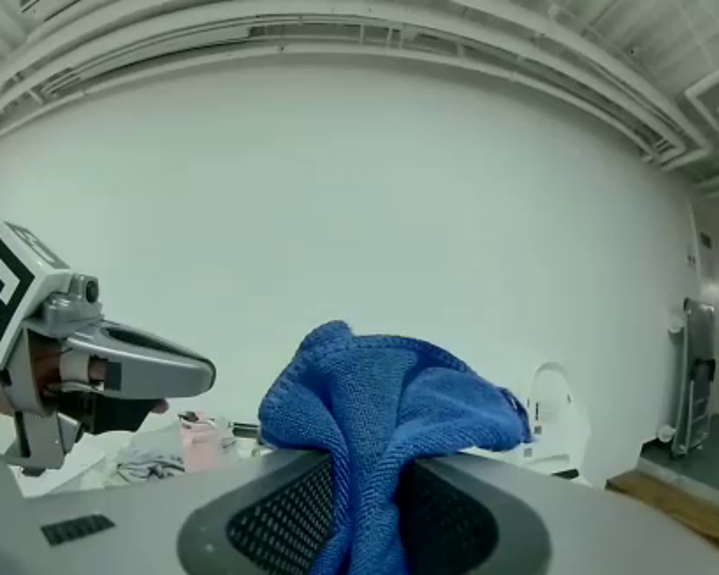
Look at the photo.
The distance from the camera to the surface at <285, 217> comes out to 1128 mm.
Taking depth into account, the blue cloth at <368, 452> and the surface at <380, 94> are 1609 mm apart.
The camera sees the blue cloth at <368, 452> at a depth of 89 mm.
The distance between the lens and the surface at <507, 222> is 1230 mm.
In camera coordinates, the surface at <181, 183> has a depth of 1099 mm.
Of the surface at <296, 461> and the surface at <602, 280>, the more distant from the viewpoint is the surface at <602, 280>.
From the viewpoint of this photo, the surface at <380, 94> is 1265 mm away.
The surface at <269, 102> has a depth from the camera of 1199 mm.
